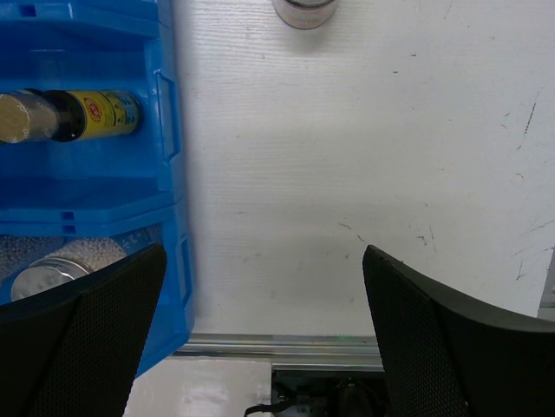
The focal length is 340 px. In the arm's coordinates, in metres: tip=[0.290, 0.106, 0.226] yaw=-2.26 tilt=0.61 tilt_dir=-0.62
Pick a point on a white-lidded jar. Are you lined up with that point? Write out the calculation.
White-lidded jar: pixel (305, 19)
Where the gripper would land if it went straight down: (281, 173)
Gap right in the image ≈ 0.020 m
Gap up in the image ≈ 0.136 m
Image right, in the arm's axes = (cos(yaw), sin(yaw)) = (cos(-2.26), sin(-2.26)) = (-0.636, -0.772)
Image up, in the arm's axes = (-sin(yaw), cos(yaw)) = (0.772, -0.636)
Move = gap right · image right + gap up · image up = 0.020 · (-0.636, -0.772) + 0.136 · (0.772, -0.636) = (0.092, -0.102) m
New position = tip + move = (0.290, 0.106) + (0.092, -0.102) = (0.382, 0.004) m
Length of the move = √(0.092² + (-0.102)²) = 0.137 m
Lined up (within 0.02 m)? 0.137 ≥ 0.02, so no
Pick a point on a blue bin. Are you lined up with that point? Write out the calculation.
Blue bin: pixel (108, 186)
Where the gripper would land if it went straight down: (281, 173)
Gap right in the image ≈ -0.166 m
Gap up in the image ≈ -0.009 m
Image right, in the arm's axes = (cos(yaw), sin(yaw)) = (cos(-2.26), sin(-2.26)) = (-0.636, -0.772)
Image up, in the arm's axes = (-sin(yaw), cos(yaw)) = (0.772, -0.636)
Move = gap right · image right + gap up · image up = -0.166 · (-0.636, -0.772) + (-0.009) · (0.772, -0.636) = (0.099, 0.134) m
New position = tip + move = (0.290, 0.106) + (0.099, 0.134) = (0.389, 0.240) m
Length of the move = √(0.099² + 0.134²) = 0.167 m
Lined up (within 0.02 m)? 0.167 ≥ 0.02, so no
